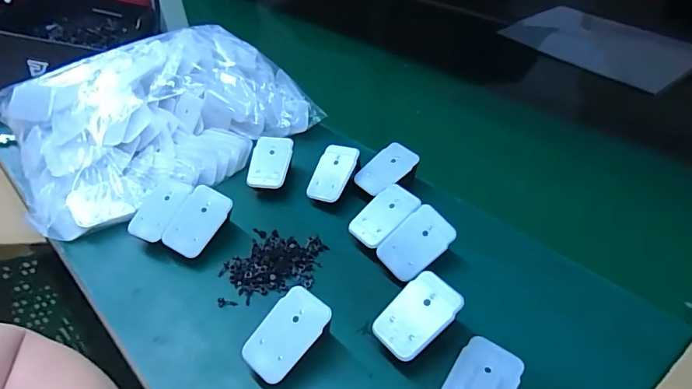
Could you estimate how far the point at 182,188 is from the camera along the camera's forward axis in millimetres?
459

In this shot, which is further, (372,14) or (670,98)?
(372,14)

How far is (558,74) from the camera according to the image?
2.690ft

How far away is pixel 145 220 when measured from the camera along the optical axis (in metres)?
0.441

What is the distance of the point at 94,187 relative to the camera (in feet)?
1.539

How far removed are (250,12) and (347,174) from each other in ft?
2.435

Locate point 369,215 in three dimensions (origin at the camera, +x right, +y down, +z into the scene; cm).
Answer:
(2.4, 2.1, 43.7)

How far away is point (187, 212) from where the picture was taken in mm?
438

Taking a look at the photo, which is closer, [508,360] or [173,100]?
[508,360]

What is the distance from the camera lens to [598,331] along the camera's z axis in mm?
364

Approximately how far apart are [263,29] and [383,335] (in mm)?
888

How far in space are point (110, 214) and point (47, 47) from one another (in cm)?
29.0

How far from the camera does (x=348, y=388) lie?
0.341 m

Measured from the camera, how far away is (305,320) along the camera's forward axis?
0.342m

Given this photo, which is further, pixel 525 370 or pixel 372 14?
pixel 372 14

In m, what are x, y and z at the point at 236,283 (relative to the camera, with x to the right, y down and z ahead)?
(-0.103, 0.084, 0.412)

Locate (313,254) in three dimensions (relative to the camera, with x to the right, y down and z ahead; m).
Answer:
(-0.032, 0.060, 0.436)

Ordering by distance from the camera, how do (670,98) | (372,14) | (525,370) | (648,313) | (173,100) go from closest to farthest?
(525,370), (648,313), (173,100), (670,98), (372,14)

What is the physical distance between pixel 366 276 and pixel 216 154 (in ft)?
0.808

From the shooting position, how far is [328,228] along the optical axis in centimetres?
45.8

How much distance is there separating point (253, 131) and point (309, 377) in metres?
0.329

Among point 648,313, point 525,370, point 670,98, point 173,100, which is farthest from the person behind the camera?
point 670,98

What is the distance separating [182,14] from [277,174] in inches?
17.19
